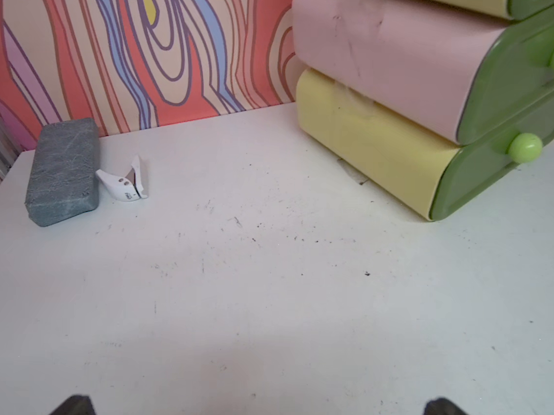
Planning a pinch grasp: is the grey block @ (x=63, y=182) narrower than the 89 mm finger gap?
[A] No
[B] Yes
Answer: [B]
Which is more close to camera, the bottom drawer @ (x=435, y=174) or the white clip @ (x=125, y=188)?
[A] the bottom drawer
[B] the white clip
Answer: [A]
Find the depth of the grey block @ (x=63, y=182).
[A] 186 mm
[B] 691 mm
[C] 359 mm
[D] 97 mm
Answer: [C]
